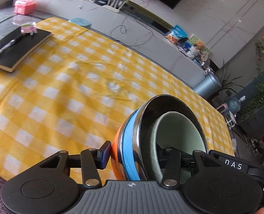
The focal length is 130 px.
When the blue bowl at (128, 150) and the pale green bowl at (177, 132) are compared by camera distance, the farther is the pale green bowl.
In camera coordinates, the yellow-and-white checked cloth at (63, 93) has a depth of 257 mm.
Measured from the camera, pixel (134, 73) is 437 mm away.
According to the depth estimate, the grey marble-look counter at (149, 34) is 1329 mm from the camera.
